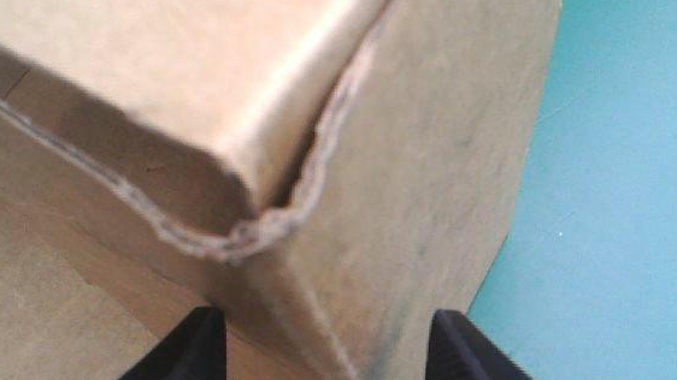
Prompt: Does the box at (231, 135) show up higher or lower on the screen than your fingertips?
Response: higher

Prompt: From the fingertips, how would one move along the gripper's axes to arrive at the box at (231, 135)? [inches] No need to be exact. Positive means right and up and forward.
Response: 0, 2, -2

